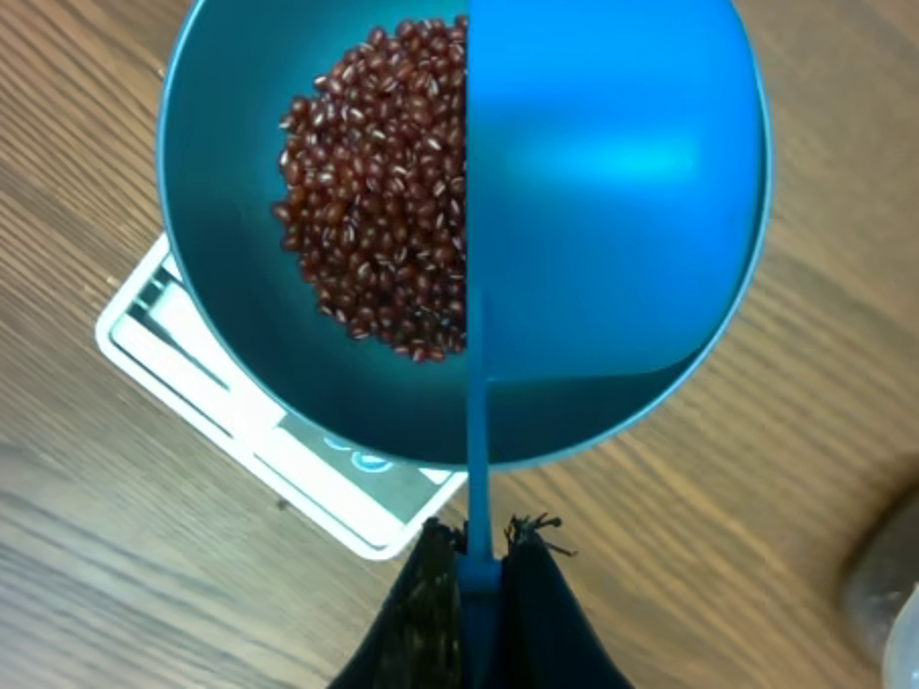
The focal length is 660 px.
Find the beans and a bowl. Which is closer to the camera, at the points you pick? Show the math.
Beans: at (373, 183), depth ≈ 21.8 cm
Bowl: at (215, 183), depth ≈ 19.4 cm
Comparison: 19.4 < 21.8
Closer to the camera: bowl
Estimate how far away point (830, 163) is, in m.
0.288
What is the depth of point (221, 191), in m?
0.198
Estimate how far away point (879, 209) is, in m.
0.291
